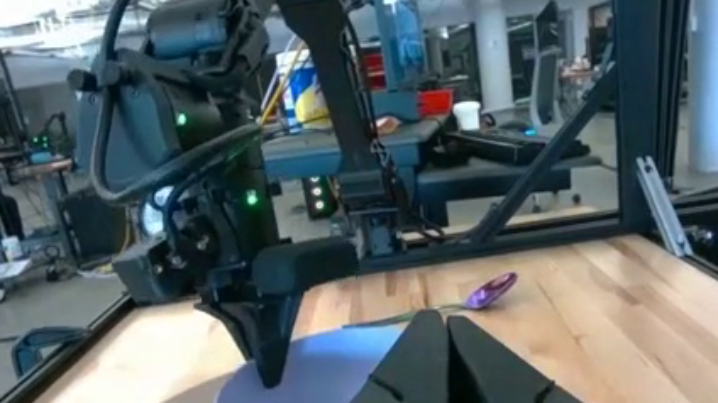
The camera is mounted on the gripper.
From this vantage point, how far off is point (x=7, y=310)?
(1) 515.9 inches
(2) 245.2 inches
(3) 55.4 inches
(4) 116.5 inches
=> (4) 116.5 inches
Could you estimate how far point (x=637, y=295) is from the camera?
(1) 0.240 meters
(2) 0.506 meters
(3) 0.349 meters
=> (2) 0.506 meters
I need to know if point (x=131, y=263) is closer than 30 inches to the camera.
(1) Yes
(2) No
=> (1) Yes
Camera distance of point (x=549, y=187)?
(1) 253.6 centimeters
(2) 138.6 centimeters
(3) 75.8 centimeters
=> (3) 75.8 centimeters
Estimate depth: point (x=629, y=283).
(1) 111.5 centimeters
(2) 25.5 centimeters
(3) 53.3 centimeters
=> (3) 53.3 centimeters
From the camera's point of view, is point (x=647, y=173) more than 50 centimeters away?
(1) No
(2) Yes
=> (2) Yes
